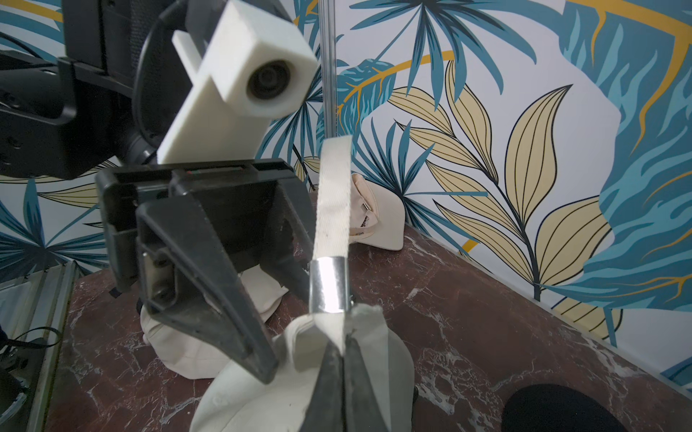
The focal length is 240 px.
1. Tell me how far into the scene pixel (x=201, y=257) sits, measured from the camera. No need to be exact.
10 cm.
2. Please tell me the depth of pixel (x=205, y=126) as seen from the camera. No need to be exact.
12 cm.
3. In this picture, how far from the camera is the silver buckle at (x=328, y=285)? No need to be exact.
9 cm.
4. Please verify whether the lens is less than 16 cm from the cream strap at (x=336, y=195).
Yes.
5. how far away is the silver buckle at (x=328, y=285) from the cream strap at (x=336, y=195)
No need to be exact.
4 cm.
6. Pixel (x=165, y=359) and pixel (x=477, y=374): distance? No need to be exact.
46 cm.
